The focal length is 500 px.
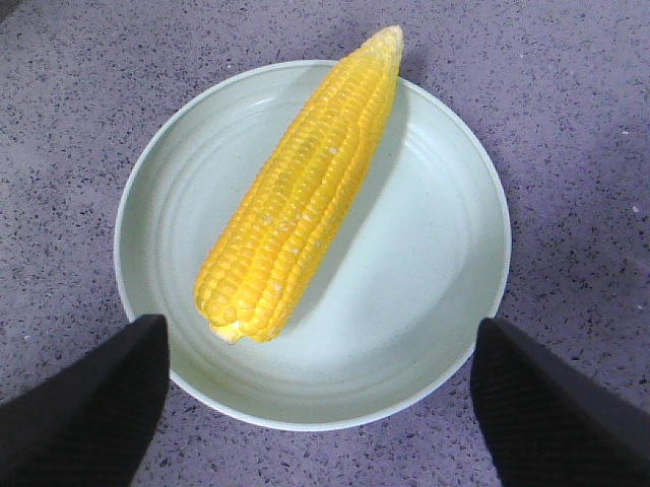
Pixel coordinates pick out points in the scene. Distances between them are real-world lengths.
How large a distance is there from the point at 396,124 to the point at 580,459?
9.00 inches

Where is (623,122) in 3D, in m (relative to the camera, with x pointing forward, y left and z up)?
(0.300, -0.179, 0.062)

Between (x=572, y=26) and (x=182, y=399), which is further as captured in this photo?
(x=572, y=26)

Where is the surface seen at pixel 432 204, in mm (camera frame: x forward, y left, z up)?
(276, -60, 12)

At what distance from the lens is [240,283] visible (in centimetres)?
21.5

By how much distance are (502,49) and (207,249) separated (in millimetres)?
223

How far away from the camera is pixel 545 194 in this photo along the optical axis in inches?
11.16

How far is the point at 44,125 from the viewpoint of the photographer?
1.006 ft

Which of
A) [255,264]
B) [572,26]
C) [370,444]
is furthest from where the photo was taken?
[572,26]

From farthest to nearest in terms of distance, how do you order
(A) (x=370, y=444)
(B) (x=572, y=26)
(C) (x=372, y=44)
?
(B) (x=572, y=26)
(C) (x=372, y=44)
(A) (x=370, y=444)

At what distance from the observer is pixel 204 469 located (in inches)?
9.31

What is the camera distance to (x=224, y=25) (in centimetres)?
33.3

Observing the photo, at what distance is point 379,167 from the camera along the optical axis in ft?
0.935

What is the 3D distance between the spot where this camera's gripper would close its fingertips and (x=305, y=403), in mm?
121

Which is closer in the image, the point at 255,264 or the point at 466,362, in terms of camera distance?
the point at 255,264

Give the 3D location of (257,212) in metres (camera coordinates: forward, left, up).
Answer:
(0.225, 0.030, 0.006)

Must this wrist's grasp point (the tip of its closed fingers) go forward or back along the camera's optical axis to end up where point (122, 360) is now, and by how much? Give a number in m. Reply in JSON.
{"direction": "back", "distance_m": 0.028}

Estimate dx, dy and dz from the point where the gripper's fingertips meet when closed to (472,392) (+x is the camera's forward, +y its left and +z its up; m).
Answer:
(0.001, -0.036, -0.010)

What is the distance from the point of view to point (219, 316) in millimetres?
214

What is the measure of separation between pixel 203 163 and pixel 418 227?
0.412 feet

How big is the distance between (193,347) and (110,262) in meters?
0.073

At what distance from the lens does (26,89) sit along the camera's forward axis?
31.7cm

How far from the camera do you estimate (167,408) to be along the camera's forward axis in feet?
0.809

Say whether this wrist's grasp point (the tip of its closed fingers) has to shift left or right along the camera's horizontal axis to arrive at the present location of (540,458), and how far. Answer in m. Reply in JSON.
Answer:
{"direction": "right", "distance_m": 0.039}

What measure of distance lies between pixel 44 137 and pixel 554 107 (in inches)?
12.15

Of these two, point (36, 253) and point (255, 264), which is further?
point (36, 253)

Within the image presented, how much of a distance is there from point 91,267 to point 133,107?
103mm
